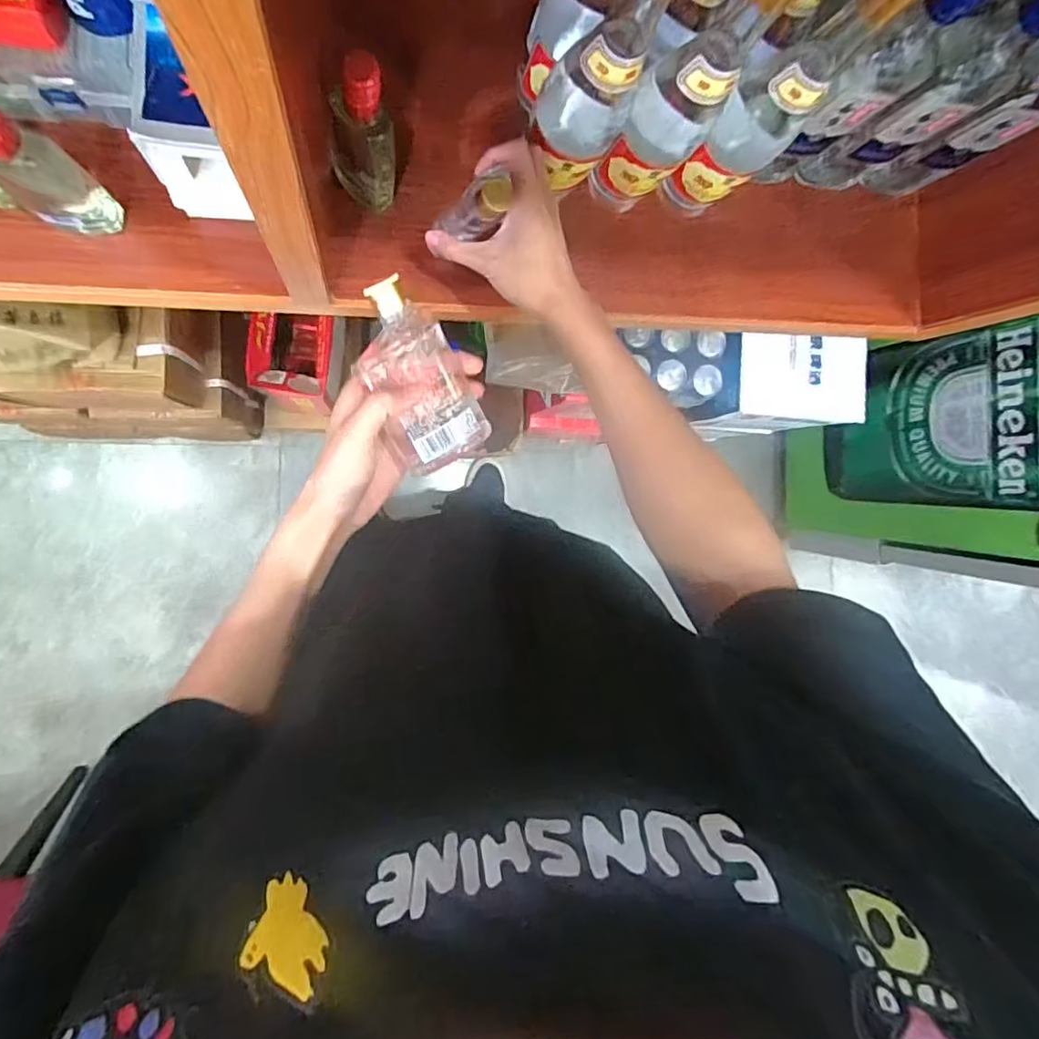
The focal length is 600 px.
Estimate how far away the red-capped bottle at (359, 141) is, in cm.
47.3
